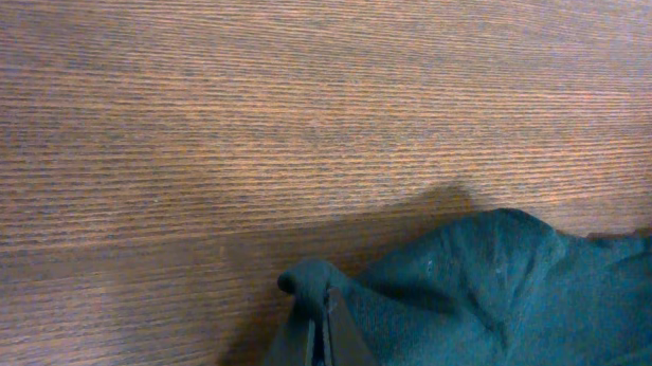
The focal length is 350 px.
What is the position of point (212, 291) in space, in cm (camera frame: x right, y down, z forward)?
(-4.3, 4.1, 12.9)

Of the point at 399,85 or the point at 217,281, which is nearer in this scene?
the point at 217,281

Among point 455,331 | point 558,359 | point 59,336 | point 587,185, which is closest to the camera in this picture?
point 59,336

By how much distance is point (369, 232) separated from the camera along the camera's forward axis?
148 millimetres

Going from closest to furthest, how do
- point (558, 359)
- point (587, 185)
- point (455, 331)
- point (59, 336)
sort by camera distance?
point (59, 336), point (455, 331), point (558, 359), point (587, 185)

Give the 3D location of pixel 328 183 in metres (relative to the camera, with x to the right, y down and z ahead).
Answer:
(0.001, 0.000, 0.146)

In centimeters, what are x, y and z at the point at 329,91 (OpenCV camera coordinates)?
(0.2, -4.0, 15.2)

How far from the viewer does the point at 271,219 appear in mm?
138

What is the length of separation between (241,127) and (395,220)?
7.7cm

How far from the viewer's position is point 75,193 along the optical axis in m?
0.12

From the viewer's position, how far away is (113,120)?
0.13 metres

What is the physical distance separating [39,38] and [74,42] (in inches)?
0.44

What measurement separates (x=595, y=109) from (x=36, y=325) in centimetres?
27.5

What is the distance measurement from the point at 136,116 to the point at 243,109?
0.04m

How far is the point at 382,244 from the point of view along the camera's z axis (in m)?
0.15

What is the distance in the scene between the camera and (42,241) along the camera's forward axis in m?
0.12

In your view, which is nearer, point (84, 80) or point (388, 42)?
point (84, 80)

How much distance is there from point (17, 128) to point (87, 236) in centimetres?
4.5

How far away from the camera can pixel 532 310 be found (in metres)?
0.16

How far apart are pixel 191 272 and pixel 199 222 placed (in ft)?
0.06

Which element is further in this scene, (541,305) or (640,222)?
(640,222)

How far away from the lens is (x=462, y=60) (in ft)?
0.56

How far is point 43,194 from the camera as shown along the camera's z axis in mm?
119
